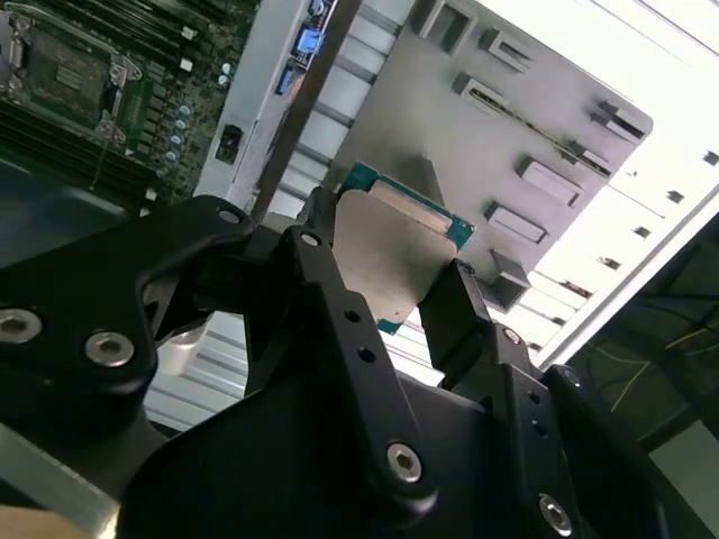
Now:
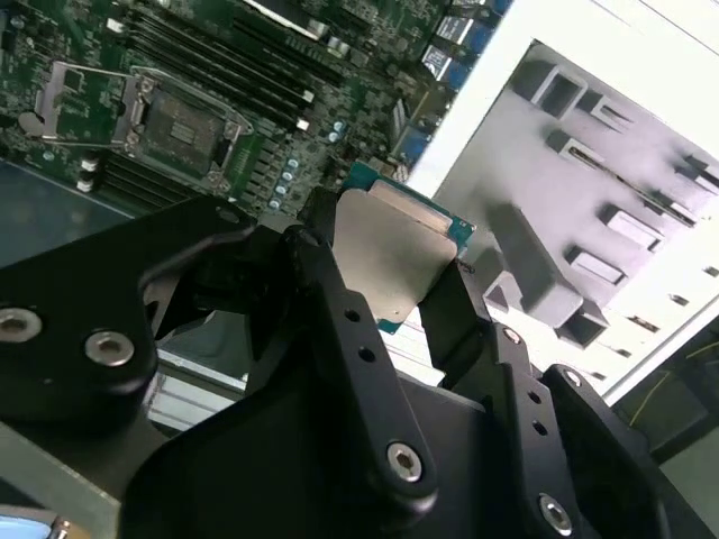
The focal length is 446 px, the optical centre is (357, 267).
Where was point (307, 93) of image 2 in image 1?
[186, 30]
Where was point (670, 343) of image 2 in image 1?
[605, 310]
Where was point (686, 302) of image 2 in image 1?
[618, 265]
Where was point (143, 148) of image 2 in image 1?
[28, 95]
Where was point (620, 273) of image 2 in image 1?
[542, 231]
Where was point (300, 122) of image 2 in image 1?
[183, 62]
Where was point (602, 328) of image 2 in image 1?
[523, 289]
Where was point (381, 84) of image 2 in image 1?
hidden
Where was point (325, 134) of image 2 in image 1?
[216, 78]
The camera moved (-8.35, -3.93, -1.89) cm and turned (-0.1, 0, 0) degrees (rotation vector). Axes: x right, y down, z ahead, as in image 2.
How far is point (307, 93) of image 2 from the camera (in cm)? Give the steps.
In image 1: (186, 30)
Lens distortion: small
Without the rotation = (186, 30) rotated by (0.1, 0, 0) degrees = (186, 29)
Disparity in x = 186 − 307 = -121 px
Pixels from centre = 186 − 357 = -171 px
Depth = (focal length × move right − pixels from centre × move ahead) ÷ disparity = (446 × (-8.35) − (-171) × (-1.89)) ÷ (-121) = (-3724.1 − 323.19) ÷ (-121) = -4047.29 ÷ (-121) = 33.4 cm
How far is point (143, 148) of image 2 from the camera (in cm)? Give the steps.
In image 1: (28, 95)
Lens distortion: small
Without the rotation = (28, 95) rotated by (0.1, 0, 0) degrees = (28, 94)
Disparity in x = 28 − 143 = -115 px
Pixels from centre = 28 − 357 = -329 px
Depth = (focal length × move right − pixels from centre × move ahead) ÷ disparity = (446 × (-8.35) − (-329) × (-1.89)) ÷ (-115) = (-3724.1 − 621.81) ÷ (-115) = -4345.91 ÷ (-115) = 37.8 cm
